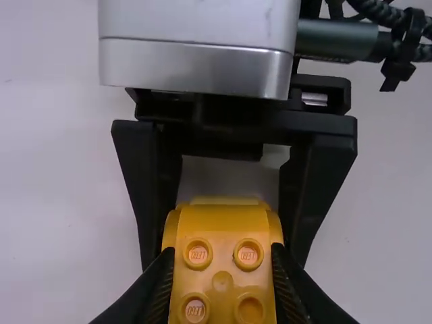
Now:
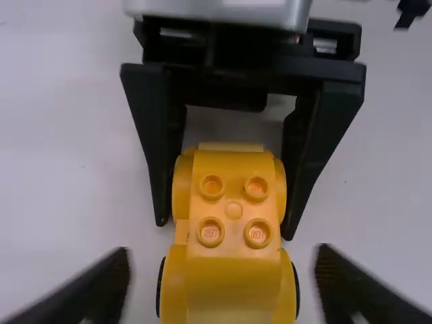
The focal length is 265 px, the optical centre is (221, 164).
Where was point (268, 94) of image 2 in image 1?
[264, 144]
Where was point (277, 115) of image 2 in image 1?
[273, 162]
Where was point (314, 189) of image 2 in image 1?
[314, 243]
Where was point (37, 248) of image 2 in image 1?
out of view
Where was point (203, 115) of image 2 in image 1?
[198, 164]
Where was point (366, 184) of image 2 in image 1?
[369, 237]
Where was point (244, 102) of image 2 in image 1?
[239, 151]
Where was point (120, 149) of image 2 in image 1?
[112, 199]
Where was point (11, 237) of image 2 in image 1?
out of view
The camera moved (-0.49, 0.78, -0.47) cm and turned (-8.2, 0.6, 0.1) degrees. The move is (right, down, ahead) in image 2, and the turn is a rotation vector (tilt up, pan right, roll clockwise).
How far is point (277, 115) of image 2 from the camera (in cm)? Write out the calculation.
In image 1: (273, 162)
Lens distortion: small
Corrected for the turn = (273, 162) rotated by (8.2, -0.6, -0.1) degrees = (271, 124)
Disparity in y = 124 − 115 = 9 px, too small to triangulate
Depth by eye ≈ 18.6 cm
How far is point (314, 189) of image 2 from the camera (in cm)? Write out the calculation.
In image 1: (314, 243)
Lens distortion: small
Corrected for the turn = (314, 243) rotated by (8.2, -0.6, -0.1) degrees = (308, 203)
Disparity in y = 203 − 189 = 14 px
Pixels from centre = 203 − 164 = 39 px
Depth = (focal length × move down − pixels from centre × move ahead) ÷ disparity = (265 × 0.78 − 39 × (-0.47)) ÷ 14 = (206.7 − (-18.33)) ÷ 14 = 225.03 ÷ 14 = 16.1 cm
